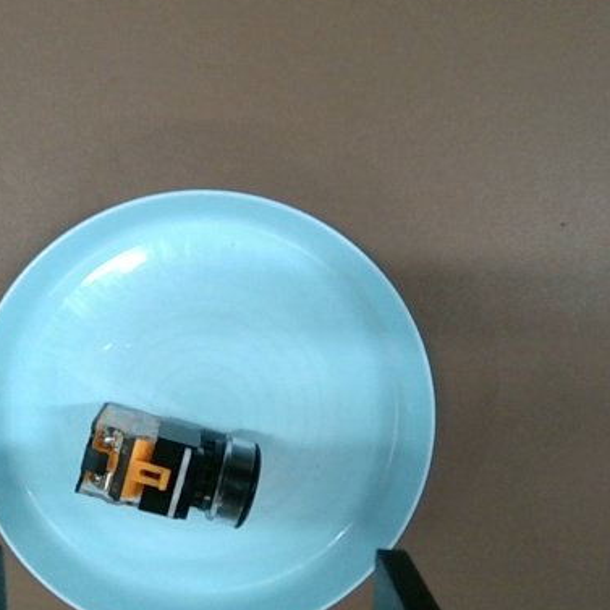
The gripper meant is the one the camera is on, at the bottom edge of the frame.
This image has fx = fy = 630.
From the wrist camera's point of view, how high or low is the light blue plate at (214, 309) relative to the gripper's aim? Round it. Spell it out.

Up three inches

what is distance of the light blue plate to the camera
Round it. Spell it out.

Ten inches

